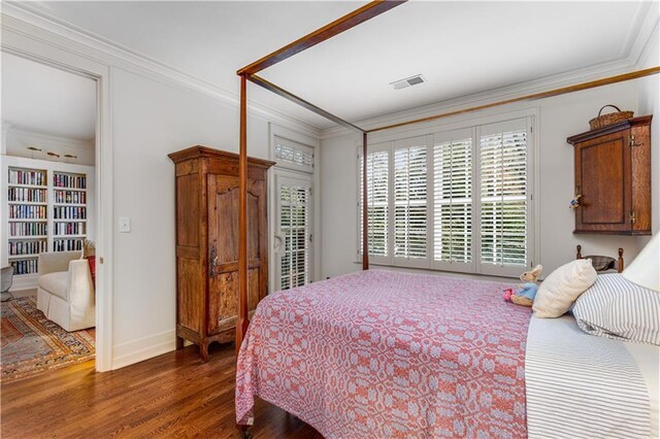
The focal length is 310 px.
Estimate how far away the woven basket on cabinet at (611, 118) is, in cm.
244.7
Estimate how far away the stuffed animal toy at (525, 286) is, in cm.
170.2
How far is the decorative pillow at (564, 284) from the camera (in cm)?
143.5
